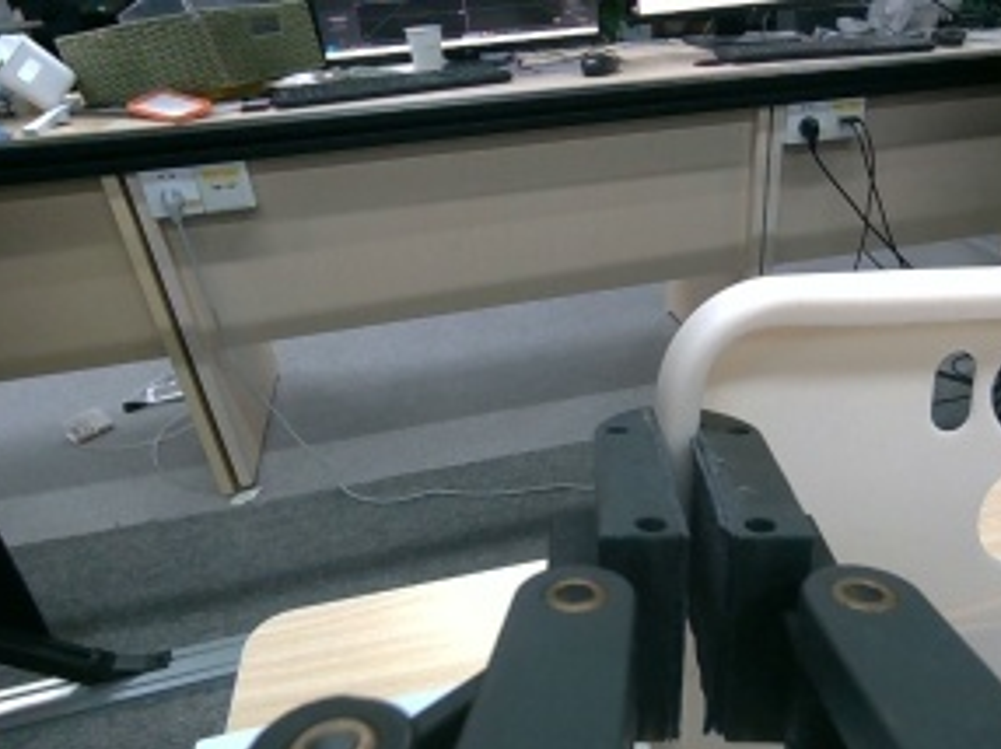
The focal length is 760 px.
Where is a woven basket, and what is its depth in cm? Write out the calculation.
Pixel: (208, 54)
Edge pixels: (80, 76), (311, 37)
Apparent size = √((311 − 80)² + (76 − 37)²) = 234 px
Physical size ≈ 41.8 cm
Distance from the camera = focal length × physical size ÷ apparent size = 760 × 41.8 ÷ 234 = 135.8 cm
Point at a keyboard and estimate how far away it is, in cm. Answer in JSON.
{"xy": [348, 82], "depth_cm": 143.8}
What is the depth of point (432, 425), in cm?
183.4
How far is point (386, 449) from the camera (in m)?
1.750
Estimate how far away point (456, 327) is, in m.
2.318
